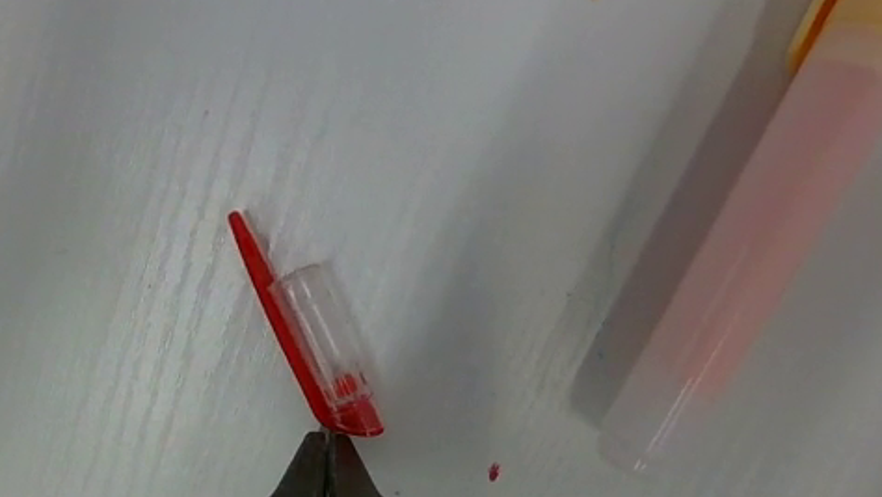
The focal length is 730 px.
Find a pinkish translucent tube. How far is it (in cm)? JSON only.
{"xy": [815, 144], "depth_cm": 11.5}
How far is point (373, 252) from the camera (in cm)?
14.4
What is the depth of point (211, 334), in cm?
15.1
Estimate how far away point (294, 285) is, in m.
0.15
